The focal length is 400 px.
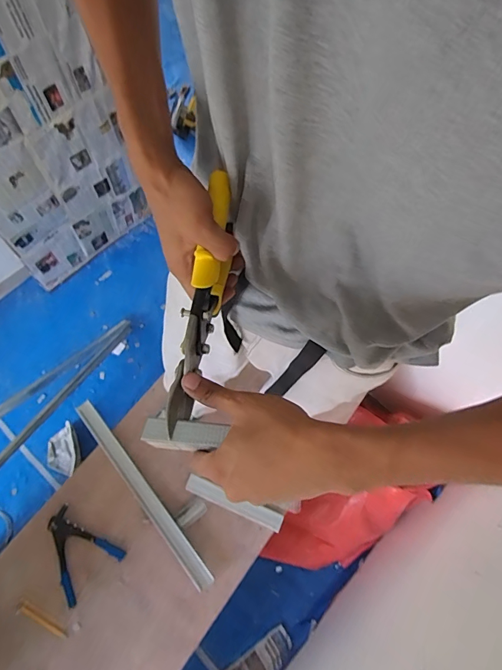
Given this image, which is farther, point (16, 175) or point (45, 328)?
point (45, 328)

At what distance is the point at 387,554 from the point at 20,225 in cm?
218.0

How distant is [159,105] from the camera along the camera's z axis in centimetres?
35.7

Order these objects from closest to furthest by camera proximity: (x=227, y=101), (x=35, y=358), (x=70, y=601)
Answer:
(x=227, y=101)
(x=70, y=601)
(x=35, y=358)

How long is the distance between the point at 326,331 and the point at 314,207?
0.13 meters

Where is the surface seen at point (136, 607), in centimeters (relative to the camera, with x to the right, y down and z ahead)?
(-31.5, 75.4, 111.6)

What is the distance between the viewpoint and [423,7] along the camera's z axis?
173 mm

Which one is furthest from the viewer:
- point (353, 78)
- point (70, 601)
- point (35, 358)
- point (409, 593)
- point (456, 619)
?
point (35, 358)

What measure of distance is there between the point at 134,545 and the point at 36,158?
5.286ft

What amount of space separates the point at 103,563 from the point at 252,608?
90.0 centimetres

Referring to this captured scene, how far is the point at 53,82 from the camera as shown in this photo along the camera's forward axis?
5.252 ft

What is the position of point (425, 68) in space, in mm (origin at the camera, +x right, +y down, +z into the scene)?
(82, -126, 190)

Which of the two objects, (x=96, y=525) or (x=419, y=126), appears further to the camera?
(x=96, y=525)

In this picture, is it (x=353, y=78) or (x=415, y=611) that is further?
(x=415, y=611)

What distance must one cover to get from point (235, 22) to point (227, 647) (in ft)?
6.81

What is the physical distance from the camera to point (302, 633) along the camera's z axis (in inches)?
64.03

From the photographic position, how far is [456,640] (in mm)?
915

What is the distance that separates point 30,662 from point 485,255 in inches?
56.80

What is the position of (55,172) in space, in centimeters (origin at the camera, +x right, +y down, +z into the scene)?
(-90.2, -74.9, 186.3)

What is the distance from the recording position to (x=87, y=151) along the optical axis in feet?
6.32

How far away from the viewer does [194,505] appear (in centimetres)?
124.8

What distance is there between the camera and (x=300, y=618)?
5.494 ft

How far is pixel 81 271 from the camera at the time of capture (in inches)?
95.29
